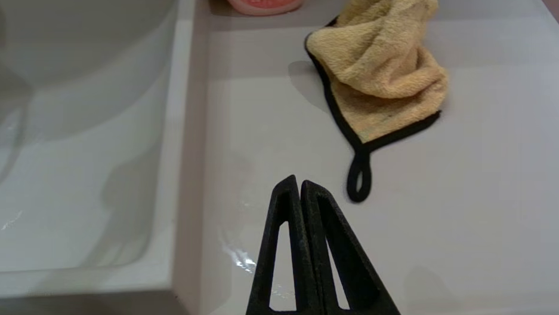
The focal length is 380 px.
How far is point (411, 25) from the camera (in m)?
0.297
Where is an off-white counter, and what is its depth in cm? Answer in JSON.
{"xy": [487, 198], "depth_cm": 29.7}
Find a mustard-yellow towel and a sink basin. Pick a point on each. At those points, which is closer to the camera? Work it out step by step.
Mustard-yellow towel: pixel (381, 68), depth ~ 30.1 cm
Sink basin: pixel (71, 170), depth ~ 35.4 cm
Compare the depths: 30.1 < 35.4
Closer to the camera: mustard-yellow towel
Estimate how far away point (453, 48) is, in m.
0.389
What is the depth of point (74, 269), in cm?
22.0
